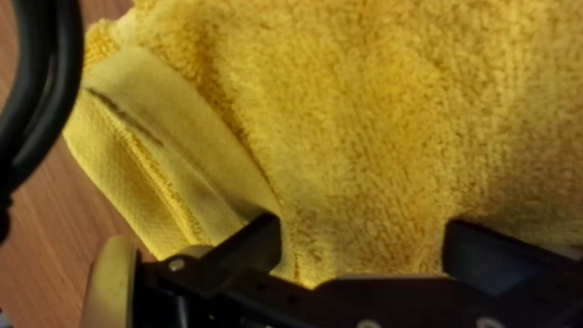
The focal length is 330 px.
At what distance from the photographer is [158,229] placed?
0.142 m

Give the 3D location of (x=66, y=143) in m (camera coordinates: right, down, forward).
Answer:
(-0.098, -0.010, 0.144)

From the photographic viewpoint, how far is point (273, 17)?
10.7 centimetres

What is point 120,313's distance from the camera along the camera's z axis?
0.076 metres

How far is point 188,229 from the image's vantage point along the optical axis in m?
0.142

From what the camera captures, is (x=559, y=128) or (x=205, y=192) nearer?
(x=559, y=128)

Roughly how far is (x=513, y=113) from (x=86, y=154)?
151 mm

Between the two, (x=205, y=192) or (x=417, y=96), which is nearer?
(x=417, y=96)

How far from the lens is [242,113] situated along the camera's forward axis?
4.78 inches

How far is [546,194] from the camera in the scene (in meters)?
0.112

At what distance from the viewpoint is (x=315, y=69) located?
0.110 m

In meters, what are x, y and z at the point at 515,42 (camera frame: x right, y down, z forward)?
(0.064, -0.035, 0.096)

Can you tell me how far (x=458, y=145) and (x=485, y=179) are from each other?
0.016 meters

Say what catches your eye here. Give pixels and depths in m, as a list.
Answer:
- towel [364, 114]: 0.113 m

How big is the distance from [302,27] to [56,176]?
13.1 centimetres

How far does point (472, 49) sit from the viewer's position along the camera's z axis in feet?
0.324

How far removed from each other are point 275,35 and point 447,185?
78 mm
